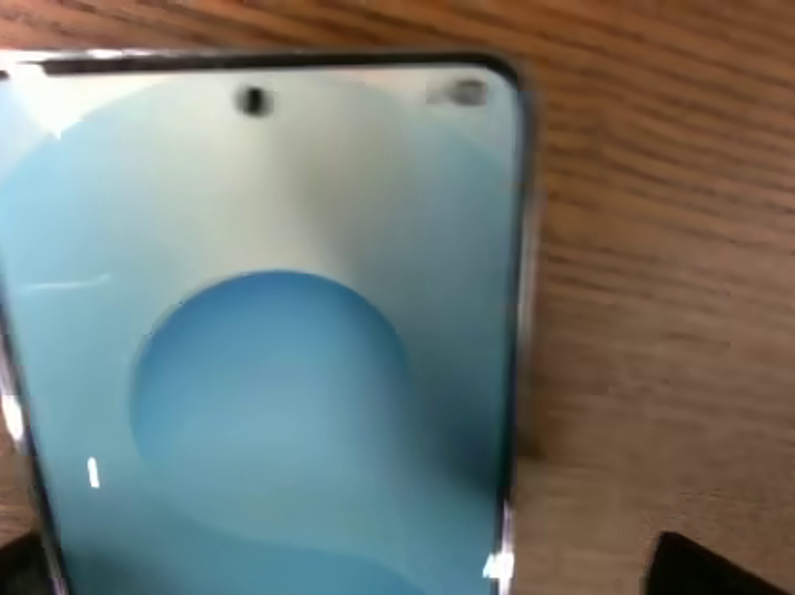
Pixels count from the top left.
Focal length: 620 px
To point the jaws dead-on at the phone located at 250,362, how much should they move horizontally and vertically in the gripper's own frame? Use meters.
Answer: Go 0.015 m to the left and 0.032 m up.
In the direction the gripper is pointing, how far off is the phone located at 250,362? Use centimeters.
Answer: 0.7 cm or so.
